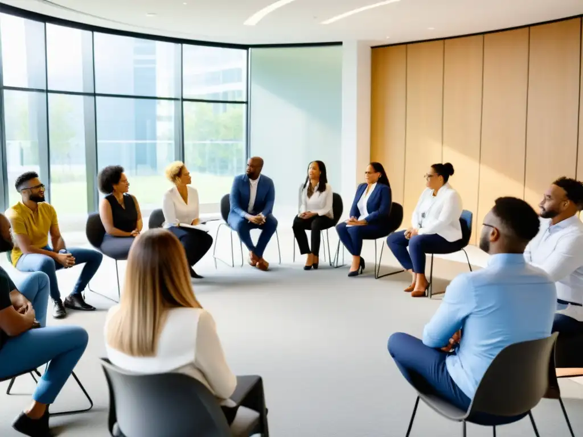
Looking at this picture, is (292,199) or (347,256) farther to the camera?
(292,199)

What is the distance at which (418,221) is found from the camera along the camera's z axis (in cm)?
667

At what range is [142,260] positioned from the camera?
2172mm

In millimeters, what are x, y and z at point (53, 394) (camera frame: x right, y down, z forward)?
(-1222, 903, 3199)

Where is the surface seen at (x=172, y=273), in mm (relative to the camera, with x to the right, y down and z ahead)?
(-416, 192, 2178)

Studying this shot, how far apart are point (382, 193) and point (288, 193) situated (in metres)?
4.52

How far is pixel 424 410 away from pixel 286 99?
8.50 metres

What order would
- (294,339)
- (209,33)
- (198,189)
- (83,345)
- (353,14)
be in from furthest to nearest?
(198,189), (209,33), (353,14), (294,339), (83,345)

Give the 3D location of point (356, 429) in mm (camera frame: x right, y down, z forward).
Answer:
(345, 1128, 3318)

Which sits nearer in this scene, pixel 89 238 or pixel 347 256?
pixel 89 238

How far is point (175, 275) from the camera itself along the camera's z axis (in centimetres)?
218

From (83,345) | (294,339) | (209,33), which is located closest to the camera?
(83,345)

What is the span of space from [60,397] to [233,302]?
2436 mm

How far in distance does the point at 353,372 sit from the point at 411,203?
6489 millimetres

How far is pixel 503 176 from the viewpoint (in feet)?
29.8

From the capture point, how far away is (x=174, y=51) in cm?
1113

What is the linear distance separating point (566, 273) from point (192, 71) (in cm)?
896

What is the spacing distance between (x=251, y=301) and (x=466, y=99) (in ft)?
17.3

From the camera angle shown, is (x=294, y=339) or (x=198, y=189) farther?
(x=198, y=189)

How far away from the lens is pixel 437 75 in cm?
985

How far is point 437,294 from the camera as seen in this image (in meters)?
6.41

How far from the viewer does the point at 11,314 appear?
2.90 m

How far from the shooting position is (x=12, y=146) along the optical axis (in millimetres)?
9320
